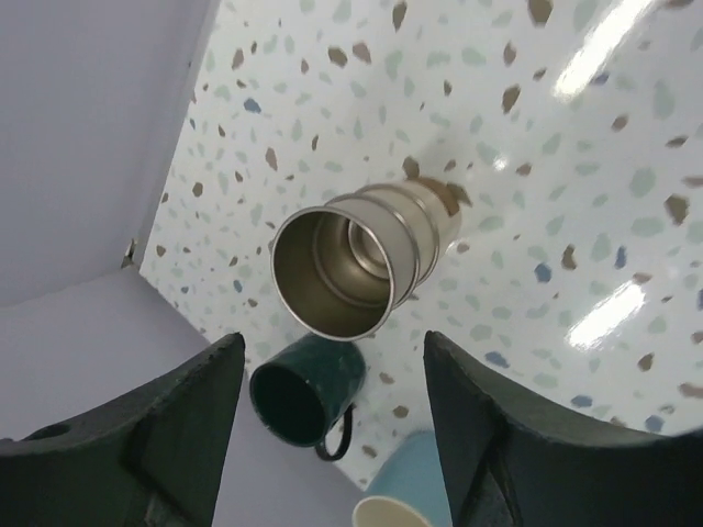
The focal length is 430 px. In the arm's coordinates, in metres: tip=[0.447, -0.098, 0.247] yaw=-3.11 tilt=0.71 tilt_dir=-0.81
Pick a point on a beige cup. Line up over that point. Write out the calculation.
Beige cup: pixel (349, 258)
Where the gripper would land: (490, 215)
Offset right in the image ~ -0.076 m
Offset up in the image ~ -0.023 m
Image right, in the arm's axes = (cos(yaw), sin(yaw)) = (cos(-3.11), sin(-3.11)) = (-1.000, -0.032)
Image up, in the arm's axes = (-sin(yaw), cos(yaw)) = (0.032, -1.000)
Move = offset right * image right + offset up * image up = -0.076 * (-1.000, -0.032) + (-0.023) * (0.032, -1.000) = (0.075, 0.025) m
New position = tip + move = (0.447, -0.098) + (0.075, 0.025) = (0.522, -0.073) m
Distance to move = sqrt(0.075**2 + 0.025**2) = 0.079 m
Lined up before the move (within 0.02 m)? 0.079 >= 0.02, so no
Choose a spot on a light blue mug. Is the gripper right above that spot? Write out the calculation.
Light blue mug: pixel (406, 496)
Where the gripper would land: (490, 215)
Offset right in the image ~ -0.022 m
Offset up in the image ~ -0.216 m
Image right, in the arm's axes = (cos(yaw), sin(yaw)) = (cos(-3.11), sin(-3.11)) = (-1.000, -0.032)
Image up, in the arm's axes = (-sin(yaw), cos(yaw)) = (0.032, -1.000)
Move = offset right * image right + offset up * image up = -0.022 * (-1.000, -0.032) + (-0.216) * (0.032, -1.000) = (0.015, 0.217) m
New position = tip + move = (0.447, -0.098) + (0.015, 0.217) = (0.462, 0.119) m
Distance to move = sqrt(0.015**2 + 0.217**2) = 0.218 m
Lined up (within 0.02 m)? 0.218 >= 0.02, so no
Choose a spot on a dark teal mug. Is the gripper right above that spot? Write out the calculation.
Dark teal mug: pixel (319, 362)
Where the gripper would land: (490, 215)
Offset right in the image ~ -0.125 m
Offset up in the image ~ -0.140 m
Image right, in the arm's axes = (cos(yaw), sin(yaw)) = (cos(-3.11), sin(-3.11)) = (-1.000, -0.032)
Image up, in the arm's axes = (-sin(yaw), cos(yaw)) = (0.032, -1.000)
Move = offset right * image right + offset up * image up = -0.125 * (-1.000, -0.032) + (-0.140) * (0.032, -1.000) = (0.121, 0.144) m
New position = tip + move = (0.447, -0.098) + (0.121, 0.144) = (0.568, 0.046) m
Distance to move = sqrt(0.121**2 + 0.144**2) = 0.188 m
Lined up (within 0.02 m)? 0.188 >= 0.02, so no
